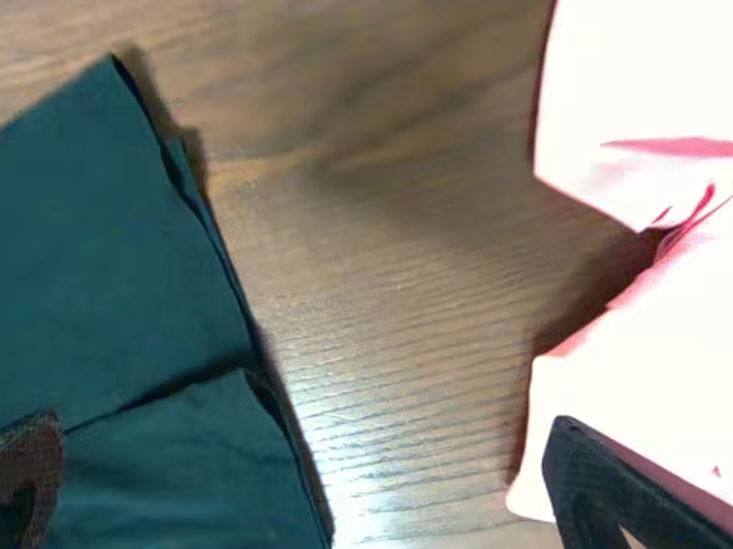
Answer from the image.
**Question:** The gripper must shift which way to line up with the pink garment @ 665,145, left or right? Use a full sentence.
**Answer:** To reach the pink garment @ 665,145, the hand has to go right.

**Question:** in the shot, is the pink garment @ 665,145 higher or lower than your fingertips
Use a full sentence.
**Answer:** In the shot, the pink garment @ 665,145 appears higher than the fingertips.

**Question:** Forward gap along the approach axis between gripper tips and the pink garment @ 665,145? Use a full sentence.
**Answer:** Looking down the gripper's axis, the fingertips are behind the pink garment @ 665,145 by 13 cm.

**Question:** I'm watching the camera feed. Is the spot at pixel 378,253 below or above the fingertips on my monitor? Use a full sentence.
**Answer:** The spot at pixel 378,253 appears above the fingertips in the image.

